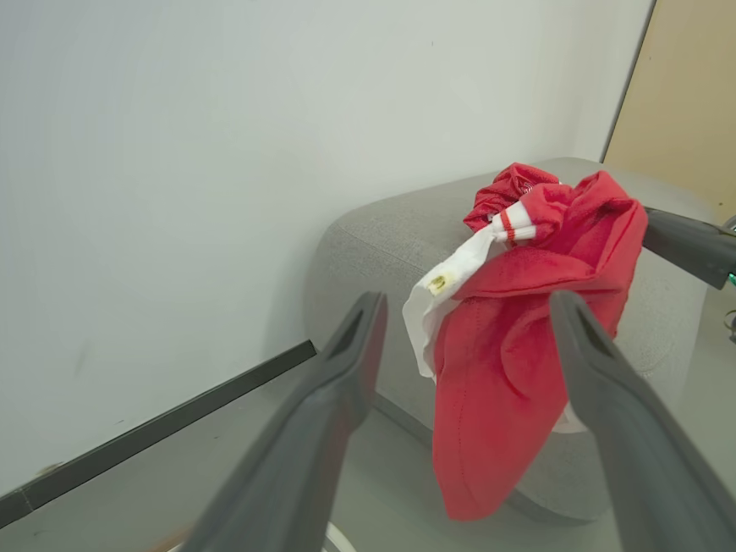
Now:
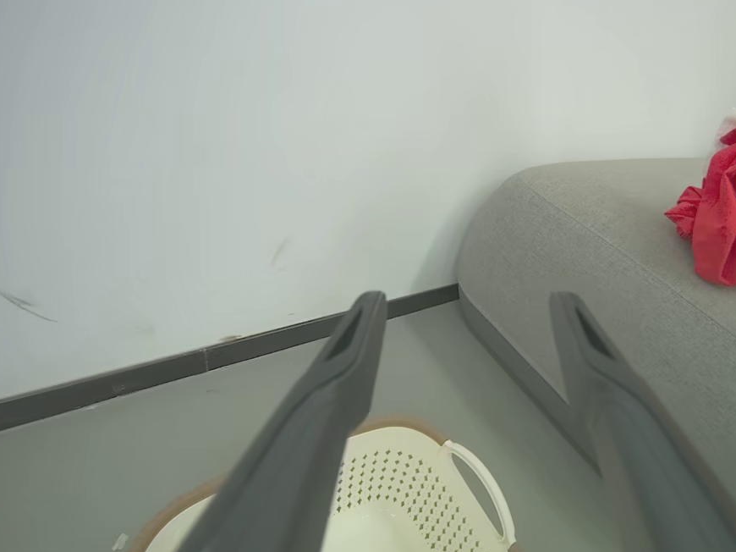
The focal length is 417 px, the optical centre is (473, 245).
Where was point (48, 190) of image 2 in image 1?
out of view
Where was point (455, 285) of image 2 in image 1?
[307, 342]
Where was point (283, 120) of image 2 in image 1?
[38, 228]
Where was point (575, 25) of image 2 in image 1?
[356, 72]
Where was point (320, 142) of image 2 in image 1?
[91, 240]
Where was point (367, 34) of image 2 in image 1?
[115, 122]
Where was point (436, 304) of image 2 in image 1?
[296, 364]
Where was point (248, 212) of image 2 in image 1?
[24, 331]
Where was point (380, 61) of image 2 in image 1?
[140, 145]
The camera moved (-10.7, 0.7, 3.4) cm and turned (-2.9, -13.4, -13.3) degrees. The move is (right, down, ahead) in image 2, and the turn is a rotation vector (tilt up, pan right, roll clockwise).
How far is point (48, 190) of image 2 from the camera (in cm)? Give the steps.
In image 1: out of view, so can't triangulate
Estimated depth ≈ 34.6 cm
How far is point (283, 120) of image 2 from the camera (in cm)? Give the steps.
In image 1: (38, 228)
Lens distortion: too large to triangulate
Estimated depth ≈ 43.2 cm
